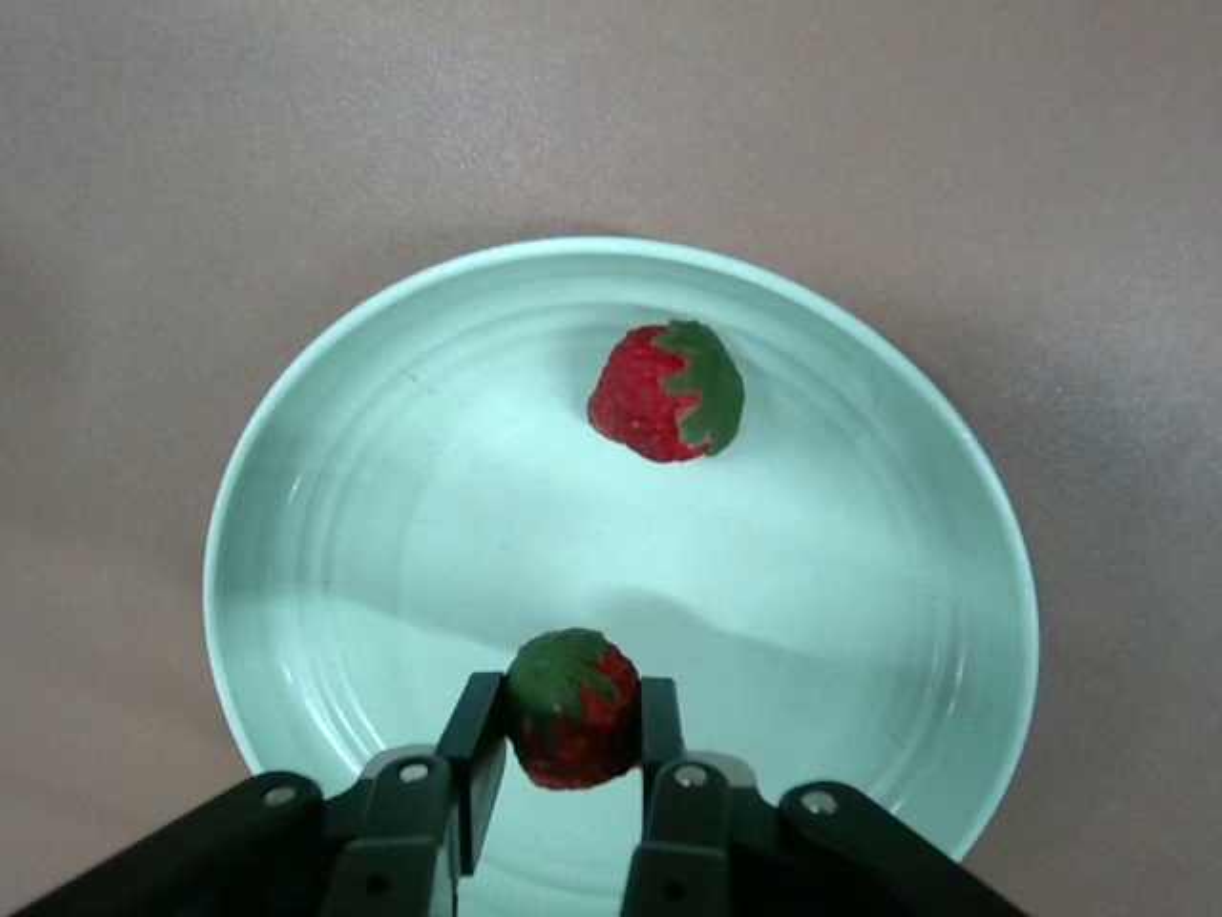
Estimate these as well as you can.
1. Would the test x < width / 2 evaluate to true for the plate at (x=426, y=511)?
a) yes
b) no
a
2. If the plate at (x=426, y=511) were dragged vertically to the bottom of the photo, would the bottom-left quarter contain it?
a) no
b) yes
b
